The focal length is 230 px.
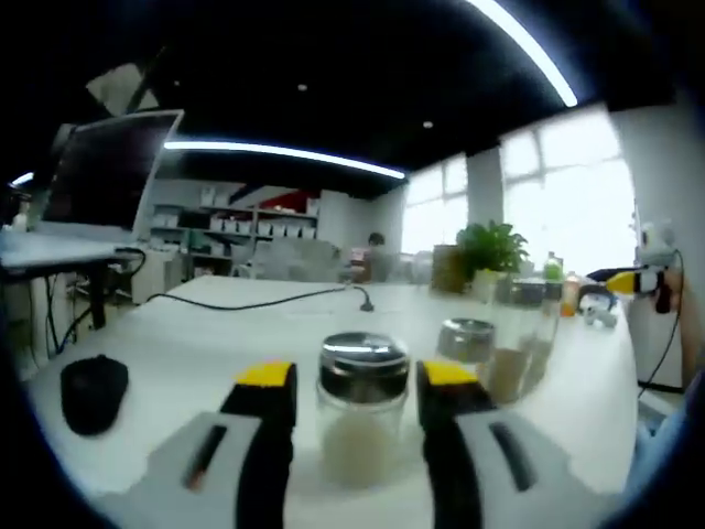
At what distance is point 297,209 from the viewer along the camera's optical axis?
5.121 m

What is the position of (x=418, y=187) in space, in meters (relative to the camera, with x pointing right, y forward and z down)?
(1.136, 4.184, -1.420)

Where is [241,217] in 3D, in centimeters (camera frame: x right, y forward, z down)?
(-261.8, 460.1, -97.9)

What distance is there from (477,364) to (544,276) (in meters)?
0.709

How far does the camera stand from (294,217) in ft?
16.383

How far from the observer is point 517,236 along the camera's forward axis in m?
0.862

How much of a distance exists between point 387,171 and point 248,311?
157.84 inches

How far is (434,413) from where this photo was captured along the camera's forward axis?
0.065m

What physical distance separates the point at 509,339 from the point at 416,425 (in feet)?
0.369

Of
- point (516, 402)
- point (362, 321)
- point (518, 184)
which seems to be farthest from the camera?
point (518, 184)

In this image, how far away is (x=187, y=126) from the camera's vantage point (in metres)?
2.291

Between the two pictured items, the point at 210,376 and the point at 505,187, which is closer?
the point at 210,376

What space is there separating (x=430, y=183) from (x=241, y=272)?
3368 millimetres

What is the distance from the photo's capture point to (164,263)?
2.502 m

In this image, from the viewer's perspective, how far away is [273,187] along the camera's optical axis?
194.00 inches

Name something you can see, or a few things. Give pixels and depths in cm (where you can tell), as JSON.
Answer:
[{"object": "black cable", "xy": [264, 304]}, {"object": "black mouse", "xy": [94, 393]}, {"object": "white table", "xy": [220, 342], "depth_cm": 26.0}, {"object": "glass seasoning bottle", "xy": [360, 413]}]

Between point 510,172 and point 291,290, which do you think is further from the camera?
point 510,172

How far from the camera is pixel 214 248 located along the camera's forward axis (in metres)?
4.309
